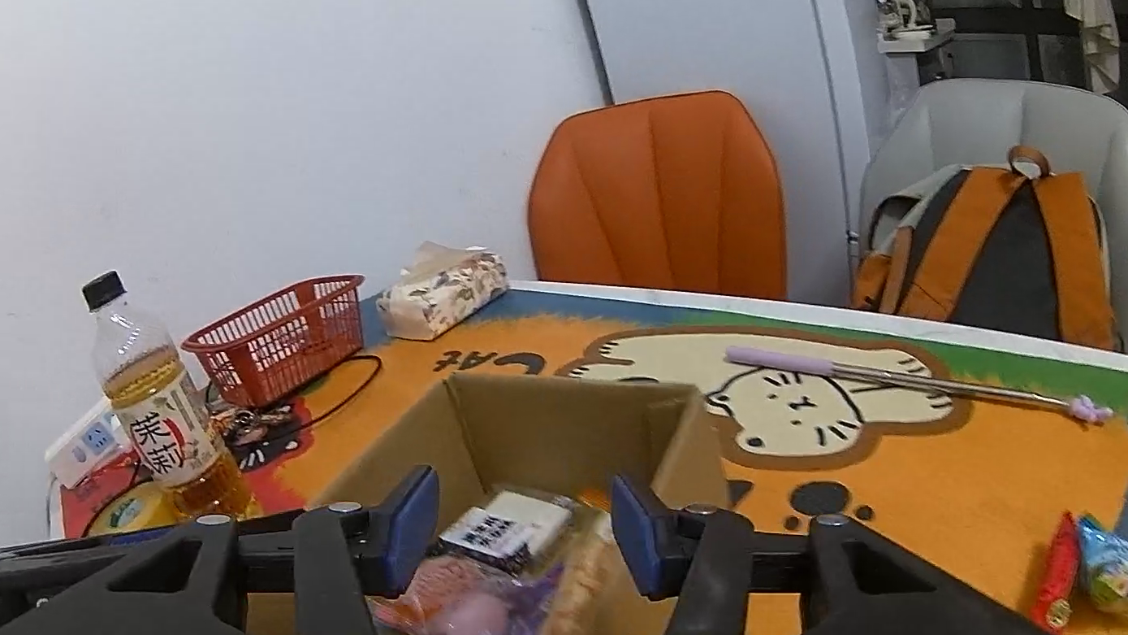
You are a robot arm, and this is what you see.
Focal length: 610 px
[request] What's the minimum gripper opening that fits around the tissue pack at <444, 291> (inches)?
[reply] 3.7 inches
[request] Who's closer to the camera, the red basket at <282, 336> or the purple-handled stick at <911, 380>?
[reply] the purple-handled stick
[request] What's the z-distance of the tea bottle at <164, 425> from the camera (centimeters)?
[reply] 36.5 centimeters
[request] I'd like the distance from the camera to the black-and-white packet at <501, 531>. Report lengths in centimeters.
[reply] 30.9 centimeters
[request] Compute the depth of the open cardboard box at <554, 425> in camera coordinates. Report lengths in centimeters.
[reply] 32.5 centimeters
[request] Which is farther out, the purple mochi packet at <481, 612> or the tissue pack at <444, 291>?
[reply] the tissue pack
